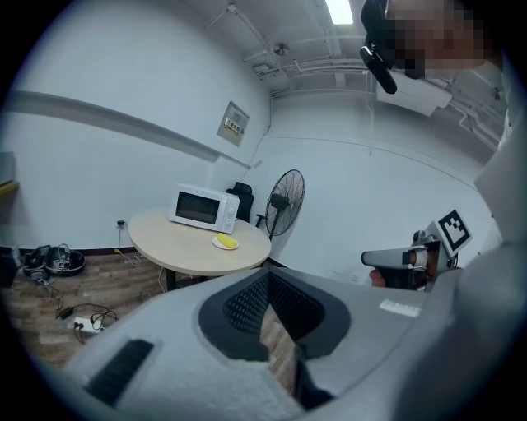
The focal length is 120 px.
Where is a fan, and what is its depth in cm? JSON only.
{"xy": [284, 204], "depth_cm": 140.3}
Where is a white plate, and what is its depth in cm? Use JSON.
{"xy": [216, 243], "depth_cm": 65.6}
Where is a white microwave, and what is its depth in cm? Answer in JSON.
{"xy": [196, 206], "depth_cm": 74.7}
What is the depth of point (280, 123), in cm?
200.1
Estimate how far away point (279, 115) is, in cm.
201.1
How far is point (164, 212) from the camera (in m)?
0.83
